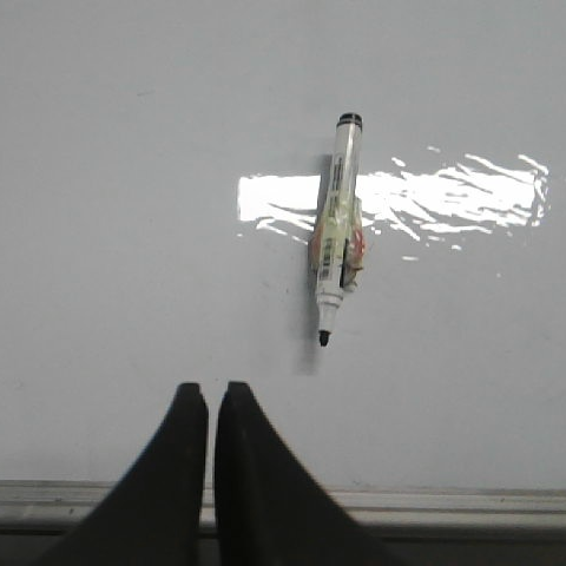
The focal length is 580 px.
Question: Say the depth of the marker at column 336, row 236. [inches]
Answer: about 12.3 inches

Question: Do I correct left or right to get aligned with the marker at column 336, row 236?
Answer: right

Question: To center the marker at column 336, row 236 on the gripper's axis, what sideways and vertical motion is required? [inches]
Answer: right by 2.7 inches, down by 1.0 inches

